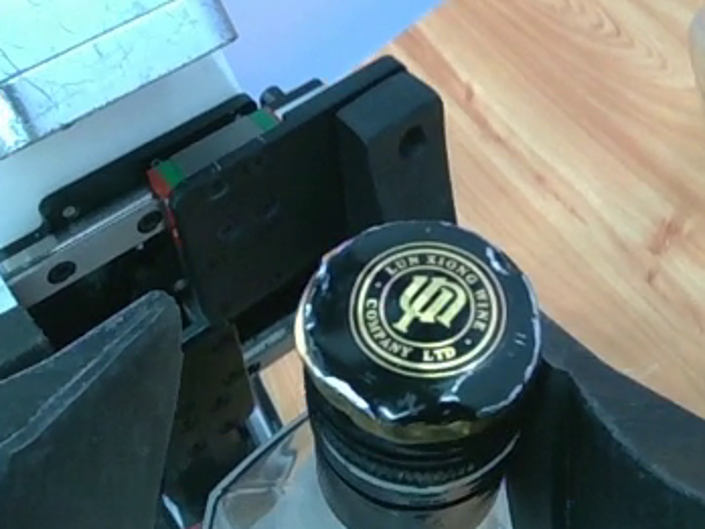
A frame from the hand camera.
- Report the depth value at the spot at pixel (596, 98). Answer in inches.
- 25in
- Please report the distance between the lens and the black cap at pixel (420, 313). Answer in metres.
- 0.11m
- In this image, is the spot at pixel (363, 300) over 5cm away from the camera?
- Yep
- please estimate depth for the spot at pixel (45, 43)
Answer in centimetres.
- 13cm
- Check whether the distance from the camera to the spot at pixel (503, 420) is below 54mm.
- Nope
